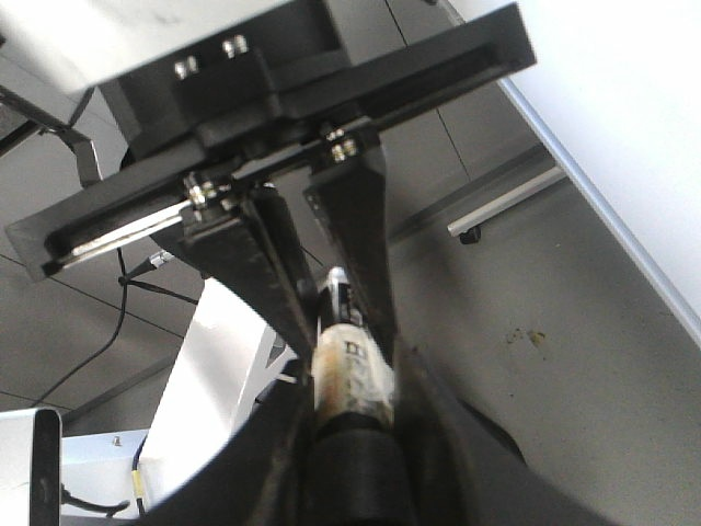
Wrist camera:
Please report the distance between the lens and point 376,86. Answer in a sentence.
The distance from the camera to point 376,86 is 14.0 centimeters.
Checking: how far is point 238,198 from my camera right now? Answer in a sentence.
In camera coordinates, point 238,198 has a depth of 14.9 centimeters.
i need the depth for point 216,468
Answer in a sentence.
In camera coordinates, point 216,468 has a depth of 7.4 centimeters.
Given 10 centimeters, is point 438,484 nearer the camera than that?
Yep.
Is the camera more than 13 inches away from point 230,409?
Yep.
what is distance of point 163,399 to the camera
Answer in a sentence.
Measured from the camera, point 163,399 is 59.6 centimeters away.
